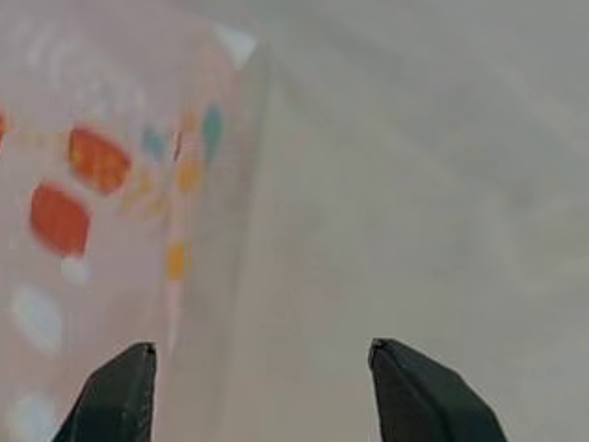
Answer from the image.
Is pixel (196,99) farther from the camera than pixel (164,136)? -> Yes
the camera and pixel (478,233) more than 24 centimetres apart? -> Yes
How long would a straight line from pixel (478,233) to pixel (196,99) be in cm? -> 19.9
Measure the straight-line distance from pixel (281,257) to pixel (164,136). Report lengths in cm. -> 12.0
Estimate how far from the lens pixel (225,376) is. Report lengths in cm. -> 37.7
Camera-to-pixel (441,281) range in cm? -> 46.0
